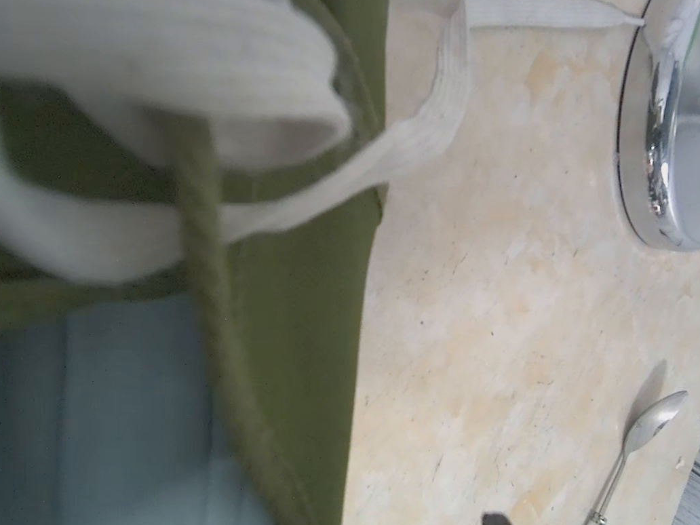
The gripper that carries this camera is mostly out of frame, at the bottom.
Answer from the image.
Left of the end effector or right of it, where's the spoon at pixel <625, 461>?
right
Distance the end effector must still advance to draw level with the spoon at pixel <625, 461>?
approx. 16.2 cm
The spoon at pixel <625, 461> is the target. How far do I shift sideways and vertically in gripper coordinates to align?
15.6 cm right / 16.7 cm down
